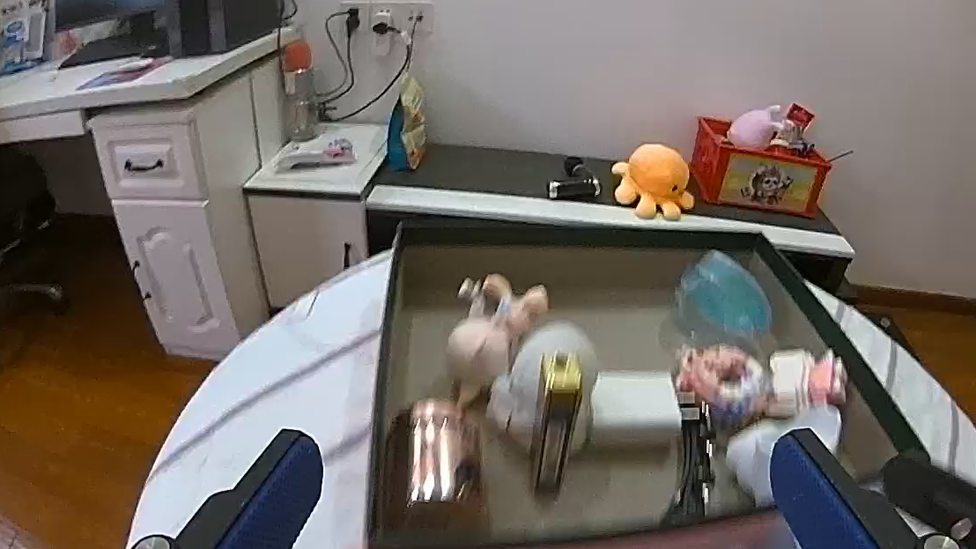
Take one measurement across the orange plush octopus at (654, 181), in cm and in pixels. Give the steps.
Physical size ≈ 17.1 cm
Edges: (616, 185), (690, 179)
Apparent size = √((690 - 616)² + (185 - 179)²) = 74 px
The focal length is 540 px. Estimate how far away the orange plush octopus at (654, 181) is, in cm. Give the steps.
Distance = focal length × physical size / apparent size = 540 × 17.1 / 74 = 124.8 cm
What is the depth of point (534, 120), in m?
1.410
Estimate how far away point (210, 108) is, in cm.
90.5
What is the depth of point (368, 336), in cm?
34.6
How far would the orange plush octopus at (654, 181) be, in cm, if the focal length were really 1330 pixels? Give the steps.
Distance = focal length × physical size / apparent size = 1330 × 17.1 / 74 = 307.3 cm
